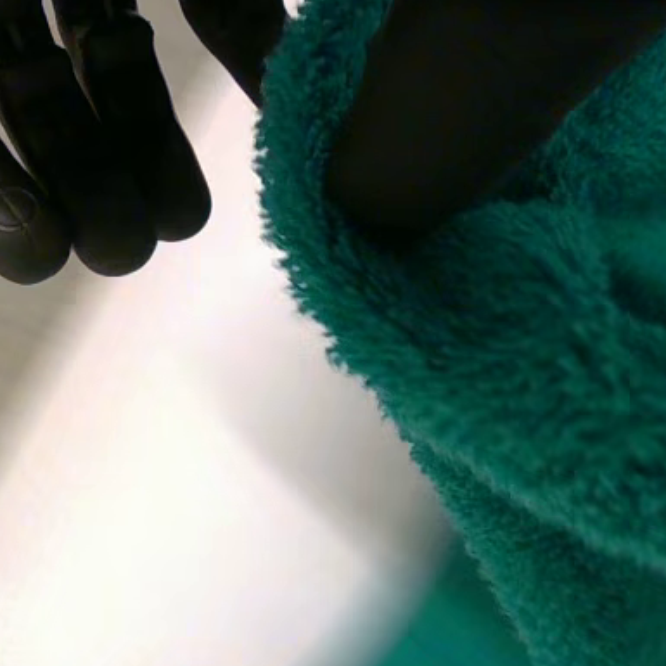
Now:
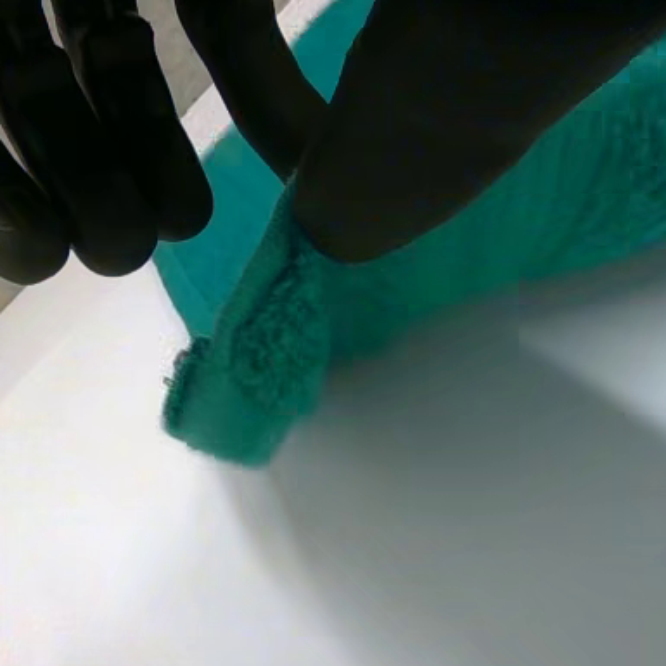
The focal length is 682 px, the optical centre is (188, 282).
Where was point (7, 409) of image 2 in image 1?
[1, 592]
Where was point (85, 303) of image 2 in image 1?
[50, 468]
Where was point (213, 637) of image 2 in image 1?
out of view
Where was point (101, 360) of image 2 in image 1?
[88, 537]
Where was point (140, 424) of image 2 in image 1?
[152, 610]
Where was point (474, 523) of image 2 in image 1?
out of view
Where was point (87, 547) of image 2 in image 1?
out of view
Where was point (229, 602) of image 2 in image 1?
out of view
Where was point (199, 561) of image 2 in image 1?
out of view
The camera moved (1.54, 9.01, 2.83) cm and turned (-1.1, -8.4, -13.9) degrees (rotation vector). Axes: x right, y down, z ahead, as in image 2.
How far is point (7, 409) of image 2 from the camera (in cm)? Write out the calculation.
In image 1: (1, 592)
Lens distortion: small
With the camera's turn undone = (1, 592) rotated by (1.1, 8.4, 13.9) degrees = (41, 526)
Shift in y = 526 - 409 = 117 px
Pixels from centre = 526 - 282 = 244 px
Depth = (focal length · move down - pixels from centre · move ahead) / shift = (682 · 9.01 - 244 · 2.83) / 117 = (6144.82 - 690.52) / 117 = 5454.3 / 117 = 46.6 cm
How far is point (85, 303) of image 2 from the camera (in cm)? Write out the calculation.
In image 1: (50, 468)
Lens distortion: small
With the camera's turn undone = (50, 468) rotated by (1.1, 8.4, 13.9) degrees = (114, 424)
Shift in y = 424 - 303 = 121 px
Pixels from centre = 424 - 282 = 142 px
Depth = (focal length · move down - pixels from centre · move ahead) / shift = (682 · 9.01 - 142 · 2.83) / 121 = (6144.82 - 401.86) / 121 = 5742.96 / 121 = 47.5 cm
